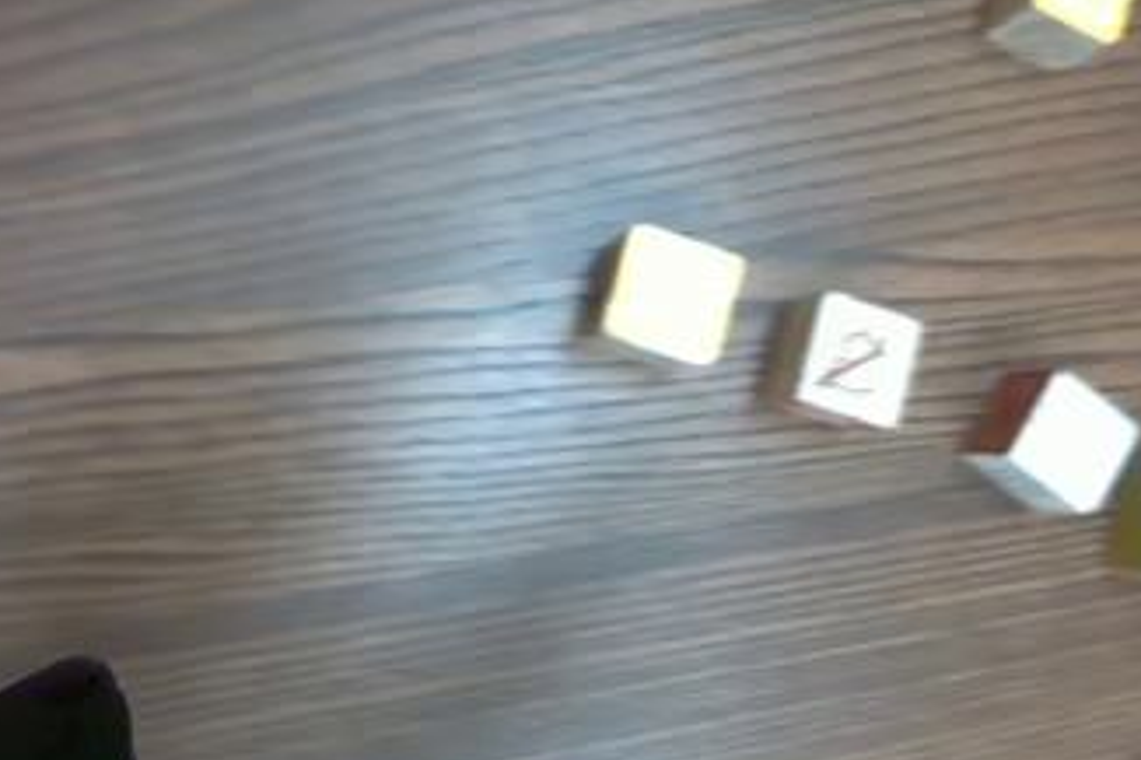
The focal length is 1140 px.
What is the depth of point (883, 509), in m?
0.334
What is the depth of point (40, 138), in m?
0.278
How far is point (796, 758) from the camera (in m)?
0.319
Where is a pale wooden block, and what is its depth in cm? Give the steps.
Pixel: (1055, 439)
Opposite edges: (990, 406), (1118, 478)
Size in pixels = sqrt((1118 - 990)^2 + (478 - 406)^2) = 147 px
Physical size: about 4.1 cm
Distance = focal length * physical size / size in pixels = 1140 * 4.1 / 147 = 31.8 cm
